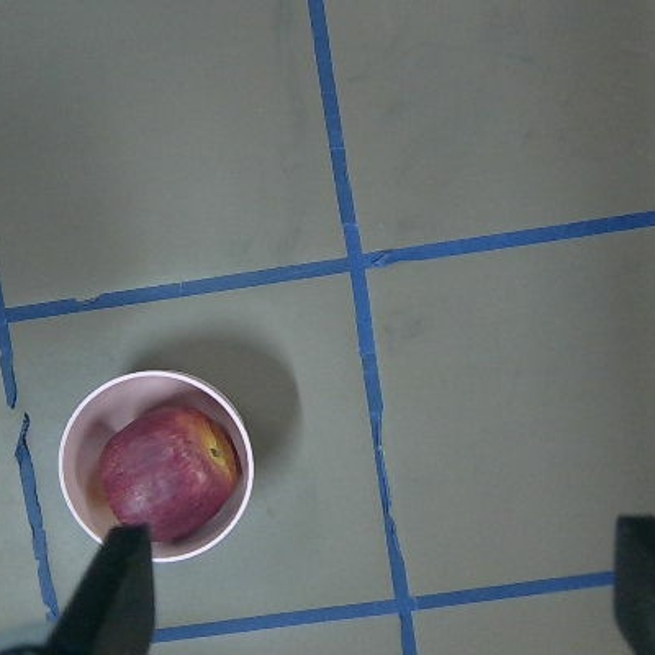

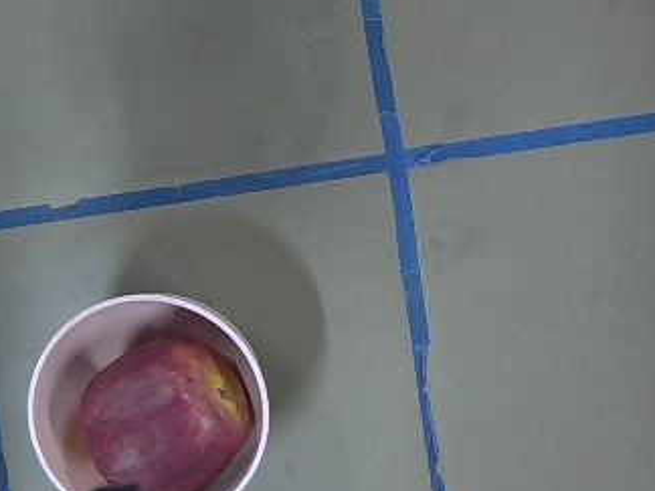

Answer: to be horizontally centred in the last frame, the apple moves right.
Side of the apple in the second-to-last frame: left.
